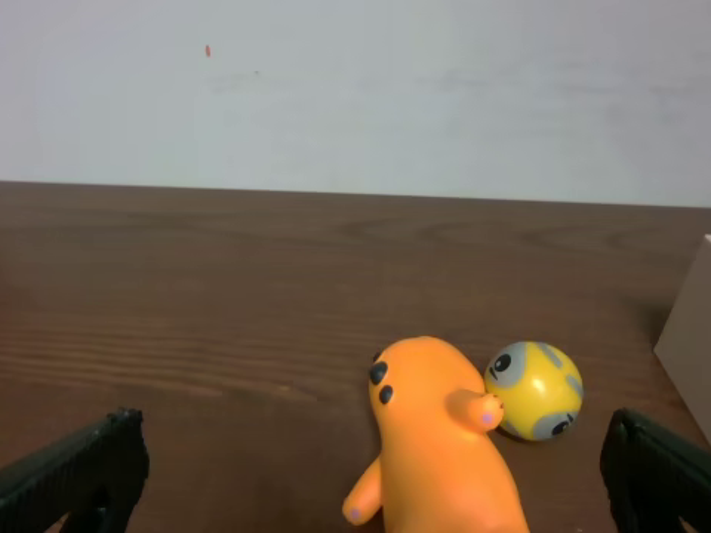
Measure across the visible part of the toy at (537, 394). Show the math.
Real size ≈ 5.6 cm
Endpoints: (517, 344), (554, 434)
Size in pixels = √((554 − 517)² + (434 − 344)²) = 97 px
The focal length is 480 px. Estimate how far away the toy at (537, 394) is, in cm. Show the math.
Distance from the camera = focal length × real size ÷ size in pixels = 480 × 5.6 ÷ 97 = 27.7 cm
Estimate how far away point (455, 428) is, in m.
0.223
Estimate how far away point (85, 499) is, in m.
0.078
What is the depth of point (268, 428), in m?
0.299
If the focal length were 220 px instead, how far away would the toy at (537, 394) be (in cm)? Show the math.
Distance from the camera = focal length × real size ÷ size in pixels = 220 × 5.6 ÷ 97 = 12.7 cm
